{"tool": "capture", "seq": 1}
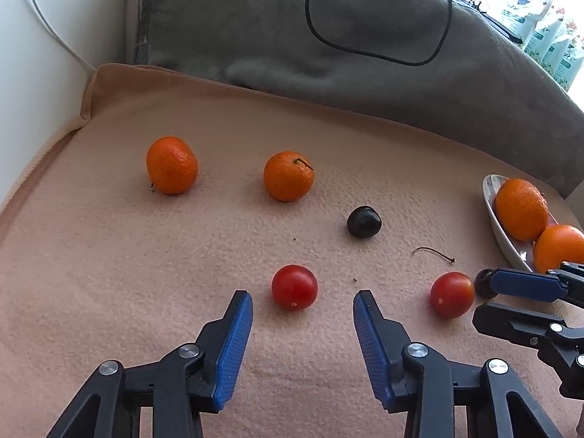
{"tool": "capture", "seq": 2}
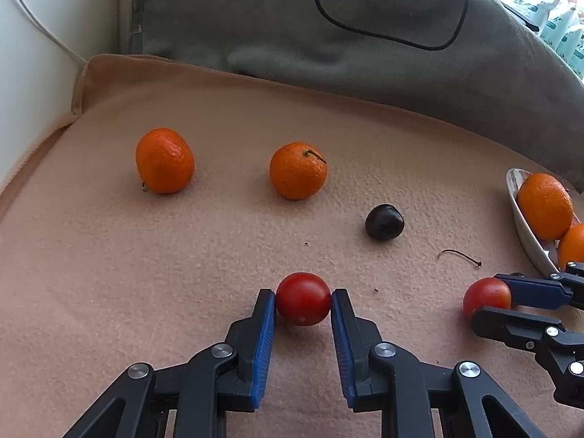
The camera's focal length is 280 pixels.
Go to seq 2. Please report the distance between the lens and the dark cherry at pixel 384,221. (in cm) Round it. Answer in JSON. {"answer_cm": 17}
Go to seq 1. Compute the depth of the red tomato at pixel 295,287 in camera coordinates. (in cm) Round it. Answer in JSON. {"answer_cm": 14}
